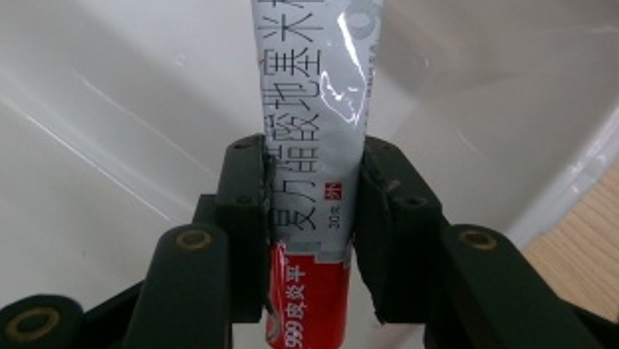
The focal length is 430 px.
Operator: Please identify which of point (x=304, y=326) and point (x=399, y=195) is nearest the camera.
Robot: Point (x=399, y=195).
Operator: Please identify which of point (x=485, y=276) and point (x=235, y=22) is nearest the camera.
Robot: Point (x=485, y=276).
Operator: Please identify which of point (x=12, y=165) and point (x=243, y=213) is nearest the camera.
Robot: Point (x=243, y=213).
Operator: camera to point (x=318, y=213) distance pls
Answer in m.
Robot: 0.094 metres.
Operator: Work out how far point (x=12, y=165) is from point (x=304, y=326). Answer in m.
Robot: 0.188 metres.
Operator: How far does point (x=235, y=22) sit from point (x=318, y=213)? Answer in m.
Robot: 0.145 metres.
